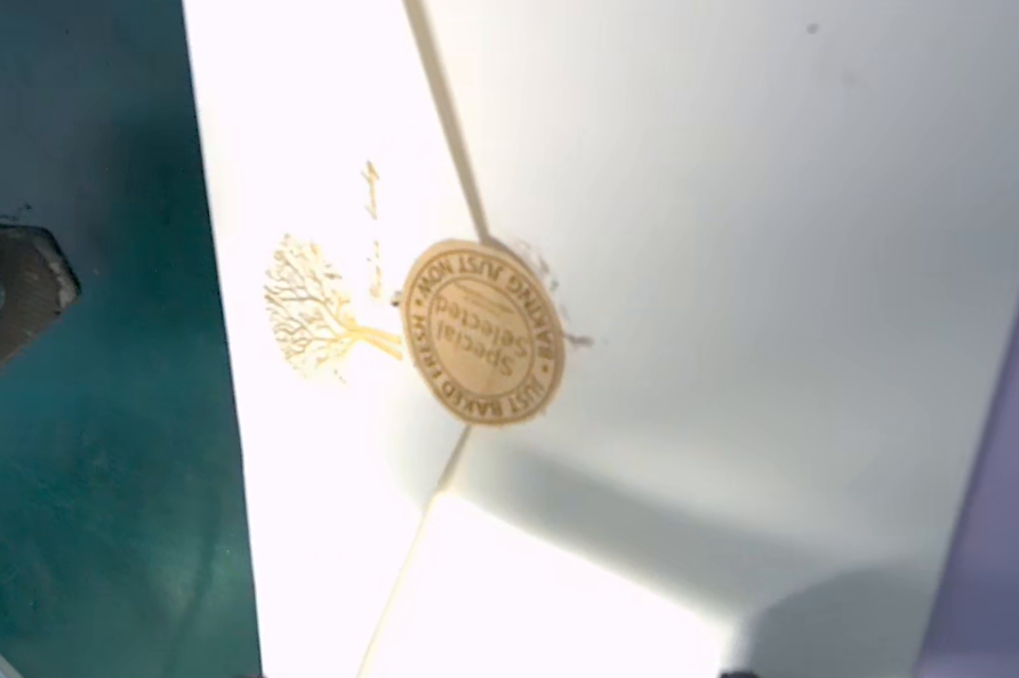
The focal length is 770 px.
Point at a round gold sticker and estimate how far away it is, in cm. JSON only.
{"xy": [484, 332], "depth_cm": 10.6}
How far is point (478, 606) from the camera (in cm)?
12.3
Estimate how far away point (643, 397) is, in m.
0.095
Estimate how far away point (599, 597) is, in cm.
10.9
